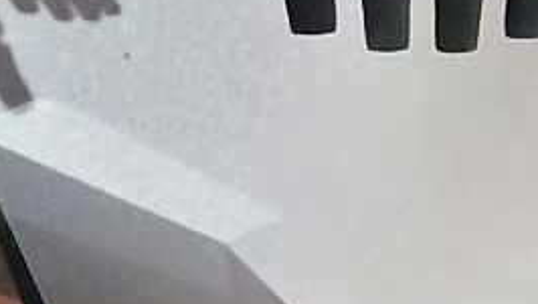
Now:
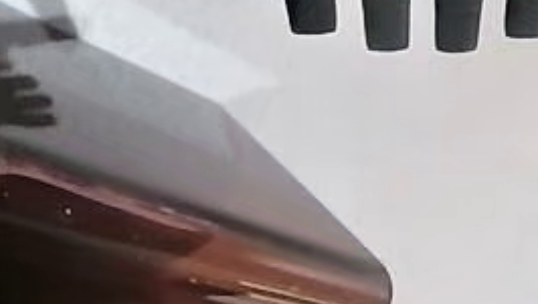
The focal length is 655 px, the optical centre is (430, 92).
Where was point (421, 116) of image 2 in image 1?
[416, 243]
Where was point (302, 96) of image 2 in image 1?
[305, 230]
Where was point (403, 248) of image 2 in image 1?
out of view
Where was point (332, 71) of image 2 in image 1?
[335, 204]
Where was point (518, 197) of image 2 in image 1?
out of view
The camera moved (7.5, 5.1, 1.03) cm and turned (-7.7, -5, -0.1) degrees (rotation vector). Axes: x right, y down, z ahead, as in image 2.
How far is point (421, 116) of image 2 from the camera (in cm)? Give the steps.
Match in image 1: (416, 243)
Lens distortion: small
With the camera's turn undone = (416, 243) rotated by (7.7, 5, 0.1) degrees = (473, 153)
Shift in x = 473 - 421 = 52 px
Pixels from centre = 473 - 430 = 43 px
Depth = (focal length * move right - pixels from centre * move ahead) / shift = (655 * 7.5 - 43 * 1.03) / 52 = (4912.5 - 44.29) / 52 = 4868.21 / 52 = 93.6 cm
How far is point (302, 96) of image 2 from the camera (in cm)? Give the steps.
Match in image 1: (305, 230)
Lens distortion: small
With the camera's turn undone = (305, 230) rotated by (7.7, 5, 0.1) degrees = (365, 139)
Shift in x = 365 - 302 = 63 px
Pixels from centre = 365 - 430 = -65 px
Depth = (focal length * move right - pixels from centre * move ahead) / shift = (655 * 7.5 - (-65) * 1.03) / 63 = (4912.5 - (-66.95)) / 63 = 4979.45 / 63 = 79.0 cm
